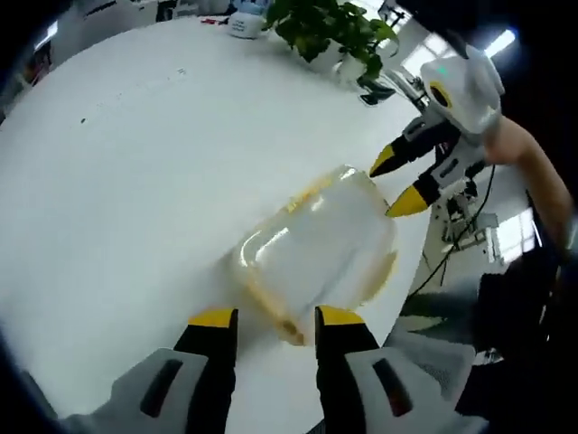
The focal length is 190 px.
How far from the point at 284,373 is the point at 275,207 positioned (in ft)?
0.657

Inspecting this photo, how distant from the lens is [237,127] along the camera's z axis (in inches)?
9.83

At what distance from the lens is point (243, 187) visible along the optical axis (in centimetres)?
22.2

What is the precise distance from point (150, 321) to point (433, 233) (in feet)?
9.112

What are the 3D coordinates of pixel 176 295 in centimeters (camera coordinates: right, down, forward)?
(-10.4, 7.3, 15.3)

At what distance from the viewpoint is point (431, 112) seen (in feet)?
0.494

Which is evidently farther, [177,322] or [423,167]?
[423,167]

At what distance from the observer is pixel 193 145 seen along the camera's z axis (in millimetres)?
212

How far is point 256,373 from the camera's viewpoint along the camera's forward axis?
154 millimetres

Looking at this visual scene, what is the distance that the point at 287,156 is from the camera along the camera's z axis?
0.877 ft

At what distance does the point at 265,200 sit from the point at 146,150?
168 mm

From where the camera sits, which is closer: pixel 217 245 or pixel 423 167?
pixel 217 245

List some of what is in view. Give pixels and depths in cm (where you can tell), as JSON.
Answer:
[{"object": "yellow latch", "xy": [287, 330]}, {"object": "white table", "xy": [135, 163], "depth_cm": 17.2}, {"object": "clear plastic container", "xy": [316, 249]}, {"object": "cable", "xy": [452, 249]}]

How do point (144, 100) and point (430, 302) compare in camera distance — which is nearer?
point (144, 100)

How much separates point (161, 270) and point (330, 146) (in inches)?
12.49

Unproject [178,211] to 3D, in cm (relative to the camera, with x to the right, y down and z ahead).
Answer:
(-11.2, -0.9, 18.1)

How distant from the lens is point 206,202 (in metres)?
0.197

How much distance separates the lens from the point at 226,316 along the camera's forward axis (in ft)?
0.307
